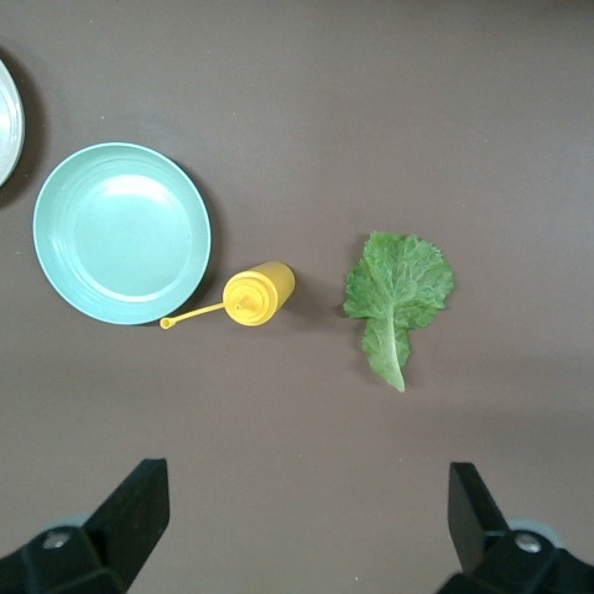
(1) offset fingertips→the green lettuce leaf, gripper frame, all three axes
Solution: 3.0 inches right, 1.3 inches up, 14.5 inches forward
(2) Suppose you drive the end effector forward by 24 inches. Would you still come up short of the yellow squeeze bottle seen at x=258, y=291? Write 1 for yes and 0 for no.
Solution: 0
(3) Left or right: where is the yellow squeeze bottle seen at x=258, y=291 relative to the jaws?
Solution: left
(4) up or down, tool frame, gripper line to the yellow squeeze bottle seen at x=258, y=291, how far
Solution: 1.5 inches up
